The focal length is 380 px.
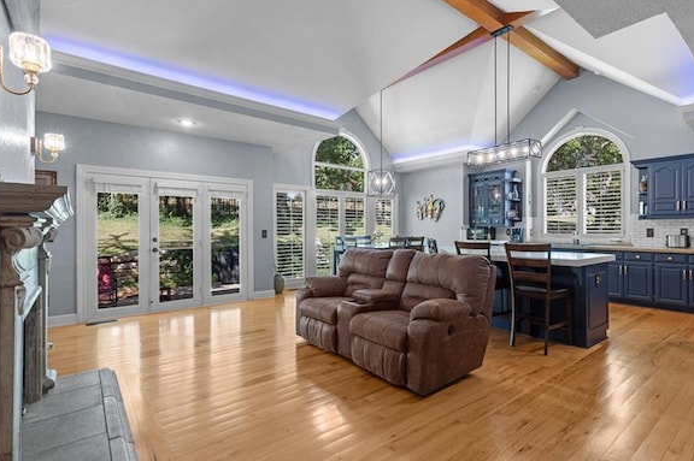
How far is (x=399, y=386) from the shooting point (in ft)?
9.63

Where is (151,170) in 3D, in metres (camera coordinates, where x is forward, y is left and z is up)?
(5.70, 2.94, 0.90)

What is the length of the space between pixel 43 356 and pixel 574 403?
3837 millimetres

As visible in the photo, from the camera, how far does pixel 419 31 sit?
484 cm

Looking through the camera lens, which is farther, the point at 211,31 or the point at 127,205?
the point at 127,205

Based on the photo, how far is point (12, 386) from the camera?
4.65 ft

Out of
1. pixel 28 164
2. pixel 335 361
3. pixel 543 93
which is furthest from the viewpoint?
pixel 543 93

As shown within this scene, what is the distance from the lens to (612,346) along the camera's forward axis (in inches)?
152

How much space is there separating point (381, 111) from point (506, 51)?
2.94 meters

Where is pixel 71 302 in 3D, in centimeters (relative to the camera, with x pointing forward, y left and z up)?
(508, 370, -97)

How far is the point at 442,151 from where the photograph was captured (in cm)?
856

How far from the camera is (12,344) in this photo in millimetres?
1410

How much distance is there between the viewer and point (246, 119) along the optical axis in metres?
5.24

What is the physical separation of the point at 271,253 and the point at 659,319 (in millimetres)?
6027

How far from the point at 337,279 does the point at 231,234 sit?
2.99m

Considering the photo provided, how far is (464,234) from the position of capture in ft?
27.7

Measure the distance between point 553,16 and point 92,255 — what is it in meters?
6.76

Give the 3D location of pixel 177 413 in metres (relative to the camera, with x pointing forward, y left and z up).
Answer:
(2.60, 1.17, -1.27)

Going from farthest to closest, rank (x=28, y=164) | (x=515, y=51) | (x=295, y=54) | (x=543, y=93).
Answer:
(x=543, y=93) → (x=515, y=51) → (x=295, y=54) → (x=28, y=164)

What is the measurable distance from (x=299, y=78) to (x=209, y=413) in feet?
13.7

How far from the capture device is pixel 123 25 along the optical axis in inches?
149

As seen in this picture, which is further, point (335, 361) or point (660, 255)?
point (660, 255)

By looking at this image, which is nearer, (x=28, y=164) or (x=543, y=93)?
(x=28, y=164)
